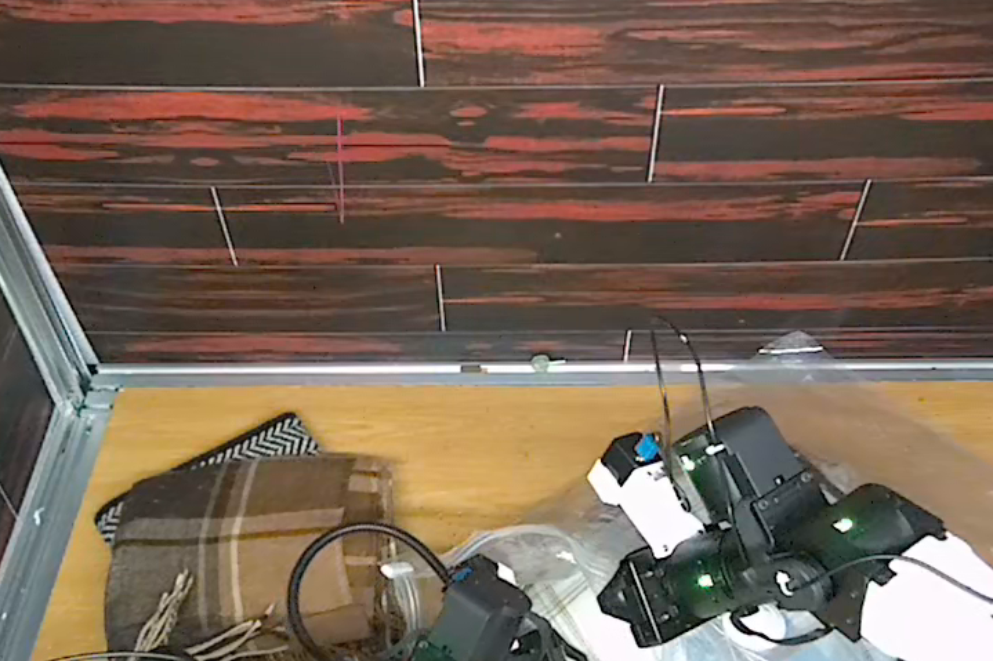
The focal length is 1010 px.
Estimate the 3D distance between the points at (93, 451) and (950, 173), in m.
0.989
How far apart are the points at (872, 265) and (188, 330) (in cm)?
80.3
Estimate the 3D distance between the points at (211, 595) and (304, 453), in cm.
21.0
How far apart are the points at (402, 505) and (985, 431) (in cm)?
67.8
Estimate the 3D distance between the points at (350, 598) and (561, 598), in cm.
20.7
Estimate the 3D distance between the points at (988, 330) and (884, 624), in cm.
80.5
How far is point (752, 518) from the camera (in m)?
0.620
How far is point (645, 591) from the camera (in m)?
0.704
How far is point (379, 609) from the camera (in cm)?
99.1
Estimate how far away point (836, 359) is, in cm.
124.8
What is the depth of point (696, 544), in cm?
73.6
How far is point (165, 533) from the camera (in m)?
1.001
